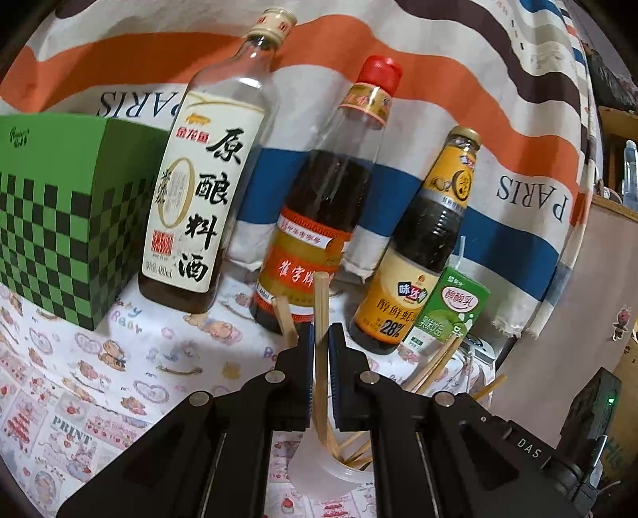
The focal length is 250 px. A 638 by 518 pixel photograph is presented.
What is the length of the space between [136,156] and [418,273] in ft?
0.781

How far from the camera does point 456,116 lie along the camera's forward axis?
18.2cm

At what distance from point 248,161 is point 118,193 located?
90 millimetres

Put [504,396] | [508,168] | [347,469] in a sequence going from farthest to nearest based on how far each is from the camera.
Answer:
1. [504,396]
2. [508,168]
3. [347,469]

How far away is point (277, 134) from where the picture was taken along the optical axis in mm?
170

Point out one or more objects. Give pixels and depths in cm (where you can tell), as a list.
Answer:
- pale bare-wood chopstick (320, 303): 11.8 cm
- translucent smooth plastic cup (315, 462): 15.3 cm
- matt green cardboard box (60, 223)

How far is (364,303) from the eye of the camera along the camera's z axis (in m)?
0.239

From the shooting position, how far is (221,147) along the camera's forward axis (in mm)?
135

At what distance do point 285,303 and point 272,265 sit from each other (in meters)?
0.046

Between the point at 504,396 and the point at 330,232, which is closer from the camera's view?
the point at 330,232

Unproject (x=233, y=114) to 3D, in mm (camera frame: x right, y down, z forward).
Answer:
(-54, -96, 127)

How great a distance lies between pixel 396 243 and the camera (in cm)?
21.9

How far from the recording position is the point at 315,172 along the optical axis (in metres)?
0.171

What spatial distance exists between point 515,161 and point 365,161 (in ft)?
0.809

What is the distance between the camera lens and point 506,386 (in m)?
0.280

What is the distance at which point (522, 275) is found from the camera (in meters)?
0.207

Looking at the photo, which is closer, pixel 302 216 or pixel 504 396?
pixel 302 216

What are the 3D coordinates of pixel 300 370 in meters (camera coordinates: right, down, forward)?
(-0.007, 0.040, 0.088)
